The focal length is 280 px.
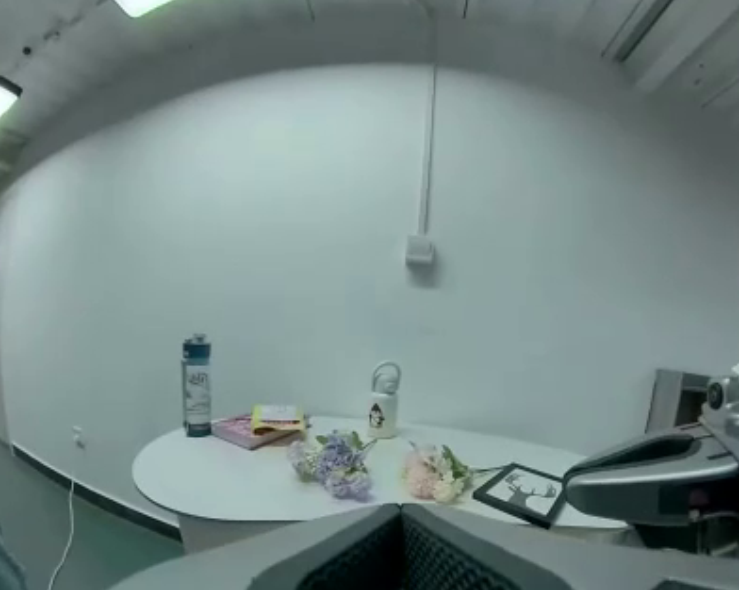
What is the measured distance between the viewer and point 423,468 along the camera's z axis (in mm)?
437

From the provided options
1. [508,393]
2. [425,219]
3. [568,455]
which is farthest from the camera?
[425,219]

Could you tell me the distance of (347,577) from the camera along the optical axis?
56mm

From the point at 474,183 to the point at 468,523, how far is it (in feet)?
3.44

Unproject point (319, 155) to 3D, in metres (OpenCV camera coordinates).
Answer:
(-0.185, -0.514, 1.042)

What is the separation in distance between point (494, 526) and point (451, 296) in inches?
34.39

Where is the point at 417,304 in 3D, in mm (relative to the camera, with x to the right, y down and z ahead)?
(155, 28, 918)

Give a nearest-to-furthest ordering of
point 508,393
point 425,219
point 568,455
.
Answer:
point 568,455
point 508,393
point 425,219

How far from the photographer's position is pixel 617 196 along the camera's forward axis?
87.6cm

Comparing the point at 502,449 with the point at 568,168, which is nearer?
the point at 502,449

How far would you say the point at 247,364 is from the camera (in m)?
0.97

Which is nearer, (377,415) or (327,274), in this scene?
(377,415)

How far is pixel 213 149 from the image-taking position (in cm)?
112.2

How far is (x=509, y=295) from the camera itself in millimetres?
881

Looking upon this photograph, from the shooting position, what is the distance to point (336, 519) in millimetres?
81

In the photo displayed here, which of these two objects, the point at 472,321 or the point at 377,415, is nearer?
the point at 377,415

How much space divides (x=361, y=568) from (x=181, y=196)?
1407 mm

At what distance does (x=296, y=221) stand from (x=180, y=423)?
3.014 ft

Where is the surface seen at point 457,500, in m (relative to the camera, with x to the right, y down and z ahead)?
(0.152, 0.357, 0.396)

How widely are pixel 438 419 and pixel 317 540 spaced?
886mm

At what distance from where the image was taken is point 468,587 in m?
0.05

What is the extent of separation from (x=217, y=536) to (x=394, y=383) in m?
0.55

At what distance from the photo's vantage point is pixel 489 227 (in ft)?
3.03
